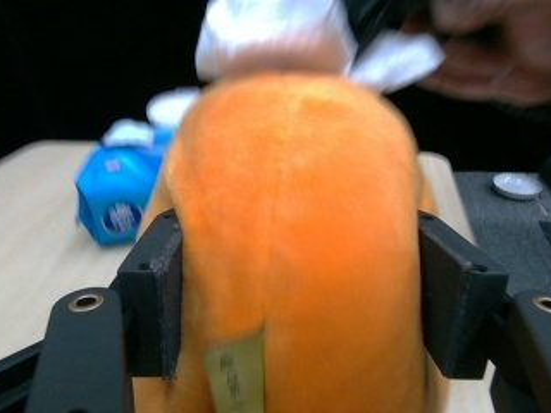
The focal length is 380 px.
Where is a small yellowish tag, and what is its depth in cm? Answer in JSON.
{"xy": [236, 376], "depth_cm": 7.7}
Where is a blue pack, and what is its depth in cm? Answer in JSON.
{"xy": [121, 215], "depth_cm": 32.4}
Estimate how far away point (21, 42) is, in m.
1.080
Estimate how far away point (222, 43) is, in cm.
10.8
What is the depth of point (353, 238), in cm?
7.8
